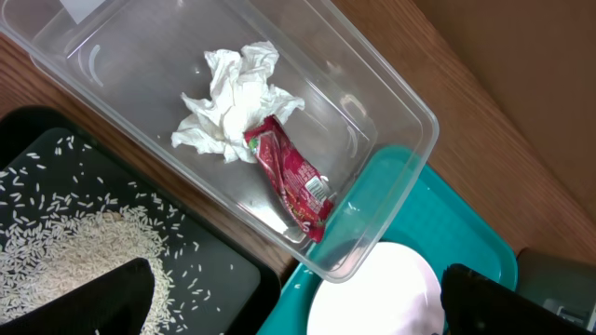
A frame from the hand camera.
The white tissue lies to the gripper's left.
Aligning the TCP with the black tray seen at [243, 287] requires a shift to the left.
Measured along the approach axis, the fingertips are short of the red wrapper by 20.4 cm.
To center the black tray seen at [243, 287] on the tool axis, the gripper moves 5.8 cm to the left and 17.9 cm down.
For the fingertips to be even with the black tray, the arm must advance 15.9 cm.
